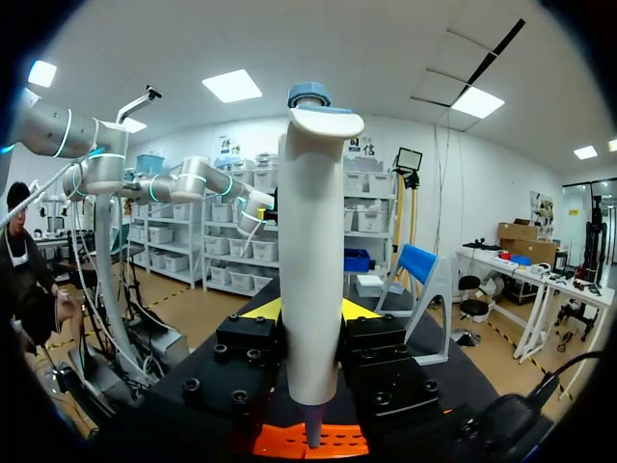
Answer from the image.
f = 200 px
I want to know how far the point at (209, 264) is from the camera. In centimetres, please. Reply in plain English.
The z-distance from the camera to the point at (209, 264) is 259 cm.
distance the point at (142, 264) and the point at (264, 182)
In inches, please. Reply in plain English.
The actual distance between the point at (142, 264) and the point at (264, 182) is close to 112 in.
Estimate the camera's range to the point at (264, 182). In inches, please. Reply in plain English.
From the lens, the point at (264, 182) is about 89 in away.
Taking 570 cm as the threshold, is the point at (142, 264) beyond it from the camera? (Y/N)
N
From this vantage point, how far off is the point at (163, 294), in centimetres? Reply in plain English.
Along the camera's viewing axis, the point at (163, 294) is 201 cm out.
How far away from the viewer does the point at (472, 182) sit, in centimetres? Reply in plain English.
The camera sees the point at (472, 182) at a depth of 239 cm.
